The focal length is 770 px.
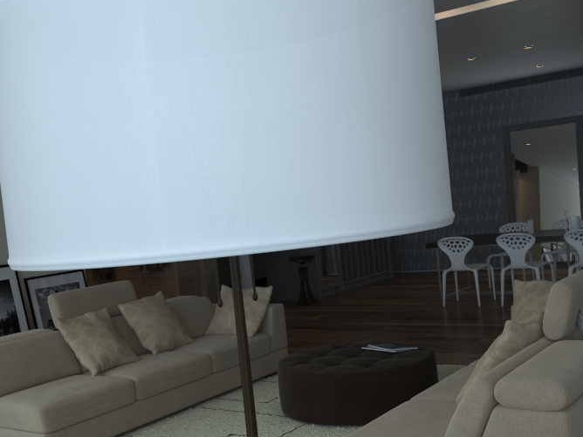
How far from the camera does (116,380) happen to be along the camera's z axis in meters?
4.96

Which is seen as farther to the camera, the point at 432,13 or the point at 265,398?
the point at 265,398

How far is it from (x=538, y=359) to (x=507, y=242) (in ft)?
21.3

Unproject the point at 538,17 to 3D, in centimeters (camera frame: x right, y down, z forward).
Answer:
(245, -199, 799)

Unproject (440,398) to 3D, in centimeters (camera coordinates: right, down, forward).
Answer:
(73, 89, 386)

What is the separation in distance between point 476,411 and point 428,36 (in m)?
2.12

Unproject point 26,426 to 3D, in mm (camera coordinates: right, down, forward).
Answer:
(-1582, 1241, 4488)

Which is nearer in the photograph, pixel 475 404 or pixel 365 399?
pixel 475 404

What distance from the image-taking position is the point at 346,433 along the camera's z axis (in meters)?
4.58

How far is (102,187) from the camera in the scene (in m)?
0.92

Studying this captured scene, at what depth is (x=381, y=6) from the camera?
0.99 m

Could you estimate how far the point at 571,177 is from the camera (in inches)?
478

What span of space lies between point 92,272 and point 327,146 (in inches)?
377

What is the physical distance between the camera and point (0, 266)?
6717 millimetres

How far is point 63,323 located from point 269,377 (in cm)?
181

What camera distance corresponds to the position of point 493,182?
12.9 m

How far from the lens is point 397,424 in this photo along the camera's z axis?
3438mm

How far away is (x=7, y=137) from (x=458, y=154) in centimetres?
1261

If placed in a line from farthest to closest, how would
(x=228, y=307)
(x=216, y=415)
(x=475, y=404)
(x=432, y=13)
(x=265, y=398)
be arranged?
1. (x=228, y=307)
2. (x=265, y=398)
3. (x=216, y=415)
4. (x=475, y=404)
5. (x=432, y=13)

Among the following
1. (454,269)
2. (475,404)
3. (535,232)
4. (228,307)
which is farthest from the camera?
(535,232)

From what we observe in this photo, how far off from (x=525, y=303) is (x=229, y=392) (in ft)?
7.46

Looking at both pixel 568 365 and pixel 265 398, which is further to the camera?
pixel 265 398

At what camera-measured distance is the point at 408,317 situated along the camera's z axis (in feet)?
28.8
